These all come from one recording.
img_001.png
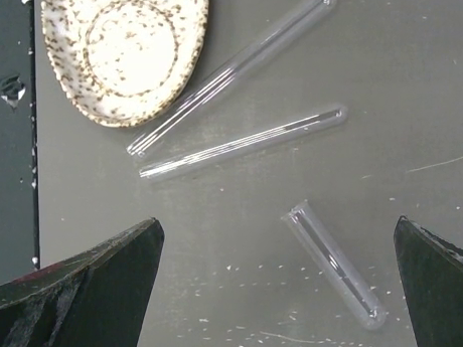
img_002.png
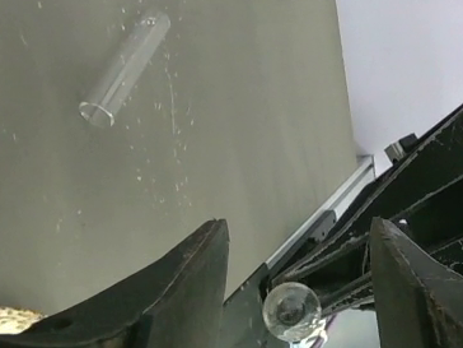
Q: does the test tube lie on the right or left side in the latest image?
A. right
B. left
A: B
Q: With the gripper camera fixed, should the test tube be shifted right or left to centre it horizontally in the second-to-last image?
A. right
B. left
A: B
